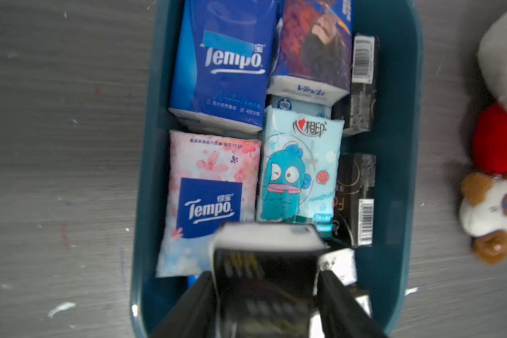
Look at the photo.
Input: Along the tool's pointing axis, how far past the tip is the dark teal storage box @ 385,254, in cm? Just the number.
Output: 3.2
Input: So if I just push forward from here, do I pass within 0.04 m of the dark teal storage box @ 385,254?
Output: no
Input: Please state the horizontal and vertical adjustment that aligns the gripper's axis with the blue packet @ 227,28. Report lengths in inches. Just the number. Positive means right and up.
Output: (-0.8, 4.1)
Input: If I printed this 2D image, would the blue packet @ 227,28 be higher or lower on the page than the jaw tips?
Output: higher
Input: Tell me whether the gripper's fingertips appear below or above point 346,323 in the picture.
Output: above
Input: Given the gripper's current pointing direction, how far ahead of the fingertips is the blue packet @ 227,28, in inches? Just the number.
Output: 2.8
